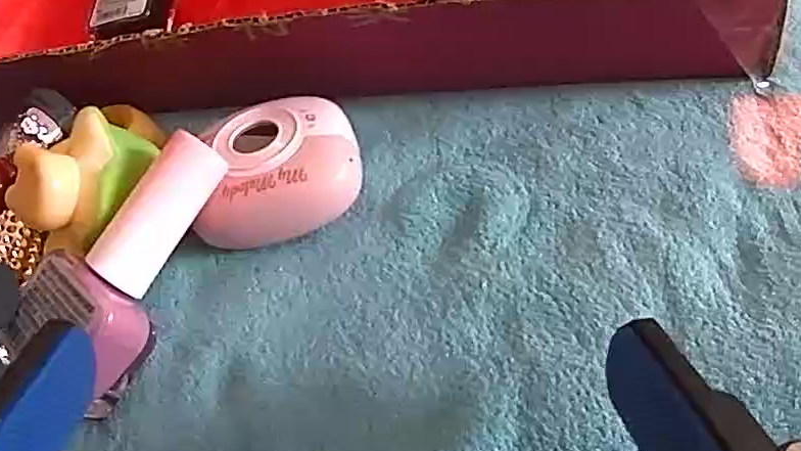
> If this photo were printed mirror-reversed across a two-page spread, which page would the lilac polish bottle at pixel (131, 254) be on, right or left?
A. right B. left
A. right
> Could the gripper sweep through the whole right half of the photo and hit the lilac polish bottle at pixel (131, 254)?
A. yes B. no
B. no
